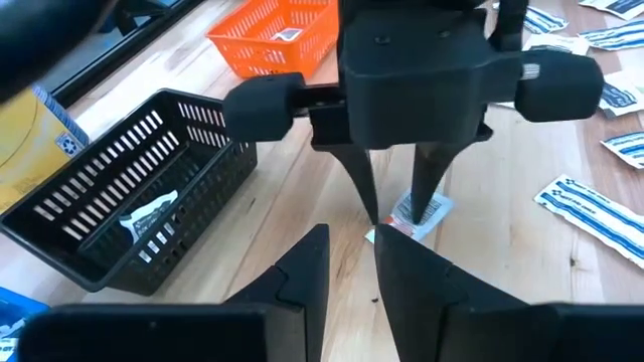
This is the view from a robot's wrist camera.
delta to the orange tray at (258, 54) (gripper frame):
3.2 inches to the left, then 2.6 inches up, then 10.6 inches forward
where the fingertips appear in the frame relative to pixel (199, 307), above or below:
above
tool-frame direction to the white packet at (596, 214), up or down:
down
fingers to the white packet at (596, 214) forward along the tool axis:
3.7 inches
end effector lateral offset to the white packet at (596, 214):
6.5 inches to the right
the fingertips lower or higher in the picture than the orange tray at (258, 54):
lower
